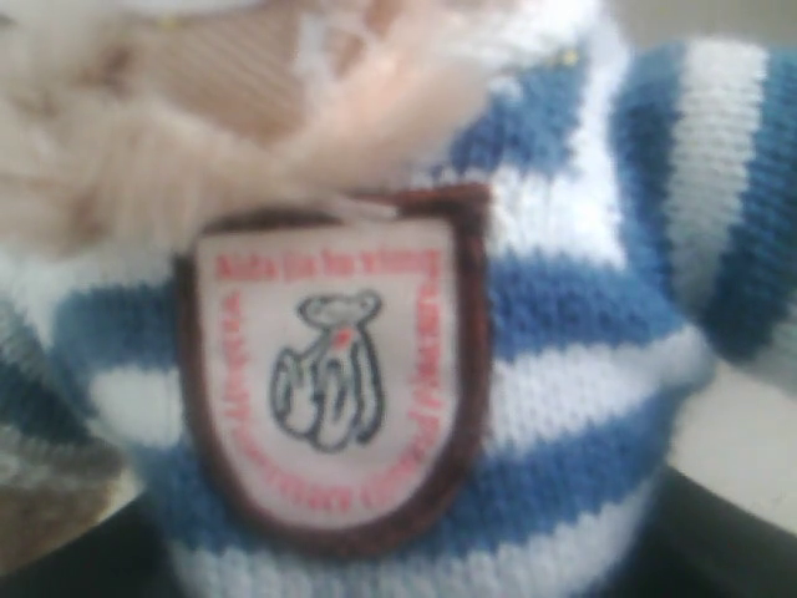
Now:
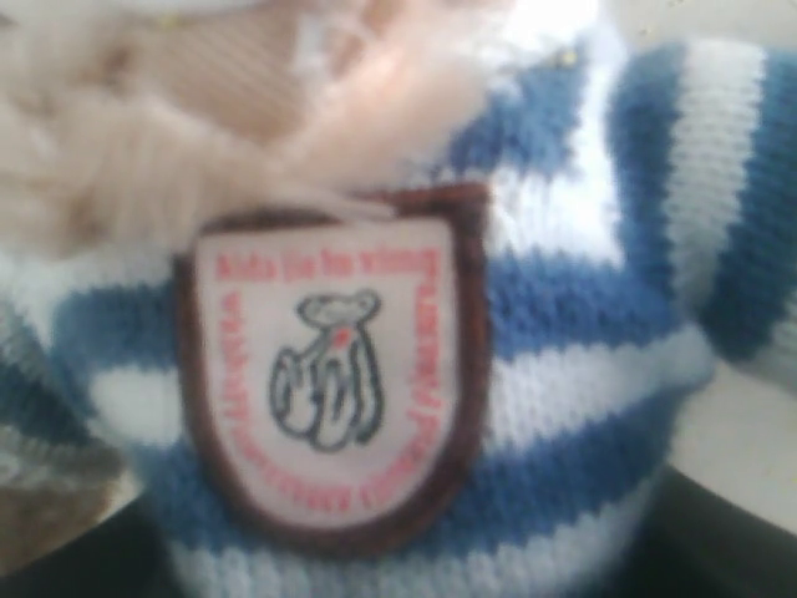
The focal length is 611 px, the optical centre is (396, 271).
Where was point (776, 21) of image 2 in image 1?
out of view
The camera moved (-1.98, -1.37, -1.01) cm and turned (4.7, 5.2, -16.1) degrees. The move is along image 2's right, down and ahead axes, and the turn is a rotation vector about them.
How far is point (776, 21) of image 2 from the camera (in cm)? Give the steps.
In image 1: out of view, so can't triangulate
Estimated depth ≈ 18.2 cm
